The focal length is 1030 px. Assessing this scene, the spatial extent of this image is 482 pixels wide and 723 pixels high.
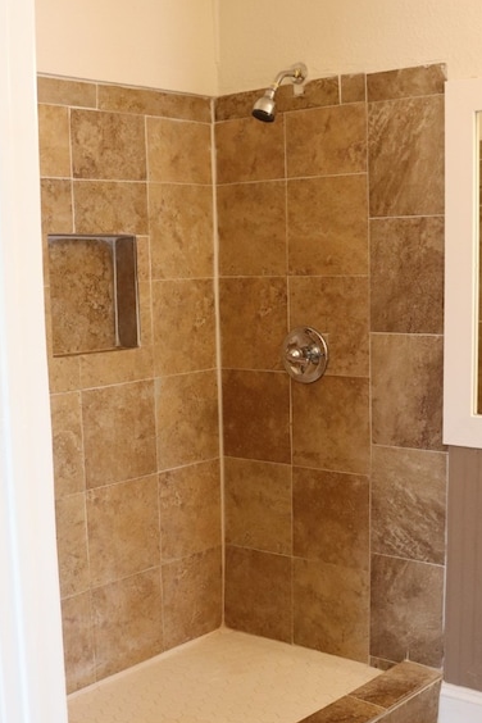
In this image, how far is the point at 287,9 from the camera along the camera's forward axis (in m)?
3.58

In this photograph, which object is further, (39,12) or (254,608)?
(254,608)

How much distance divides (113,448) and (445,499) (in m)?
1.13

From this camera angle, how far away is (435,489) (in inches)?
131

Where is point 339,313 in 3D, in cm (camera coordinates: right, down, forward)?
(33, -16, 351)

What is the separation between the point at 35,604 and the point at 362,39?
2260 mm

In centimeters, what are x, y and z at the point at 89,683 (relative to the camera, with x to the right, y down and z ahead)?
(-51, 109, 346)

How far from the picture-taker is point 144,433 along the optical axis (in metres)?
3.61

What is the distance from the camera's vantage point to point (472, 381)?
3.19 m

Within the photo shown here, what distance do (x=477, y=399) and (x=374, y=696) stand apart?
98cm

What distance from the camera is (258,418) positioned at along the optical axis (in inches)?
150

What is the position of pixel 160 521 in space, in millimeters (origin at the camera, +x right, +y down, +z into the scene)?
(-288, 575, 3691)

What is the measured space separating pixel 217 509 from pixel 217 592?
33 cm

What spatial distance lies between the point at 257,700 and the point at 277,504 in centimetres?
73

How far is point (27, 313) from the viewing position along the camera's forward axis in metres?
1.87

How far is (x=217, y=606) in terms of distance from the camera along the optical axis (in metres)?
3.97

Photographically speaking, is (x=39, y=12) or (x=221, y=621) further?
(x=221, y=621)

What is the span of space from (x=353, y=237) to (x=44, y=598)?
6.29 feet

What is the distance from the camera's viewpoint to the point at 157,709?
3.31 m

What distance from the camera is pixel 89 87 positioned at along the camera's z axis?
3.36 metres
